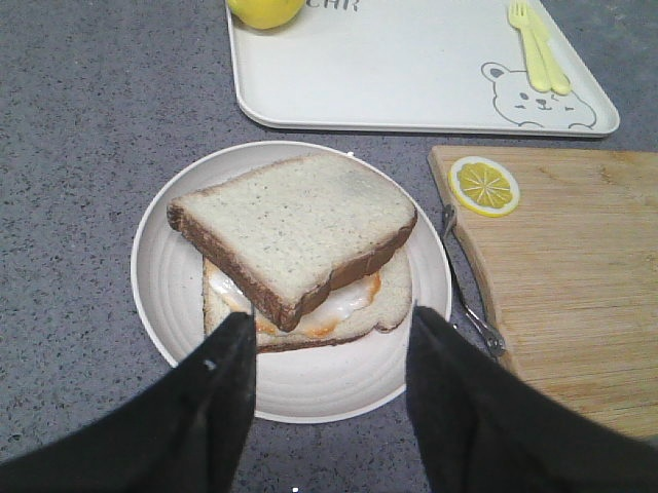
Q: The spot at (489, 236) is it farther from camera than the spot at (330, 102)? Write 1 for yes and 0 for no.
A: 0
Q: Depth reading at the spot at (457, 389)?
A: 8.3 centimetres
Q: Quick sanity check: the spot at (593, 133) more than 100 centimetres out from the camera? Write 1 for yes and 0 for no.
A: 0
Q: hey which is further back, the spot at (529, 237) or the spot at (322, 335)
A: the spot at (529, 237)
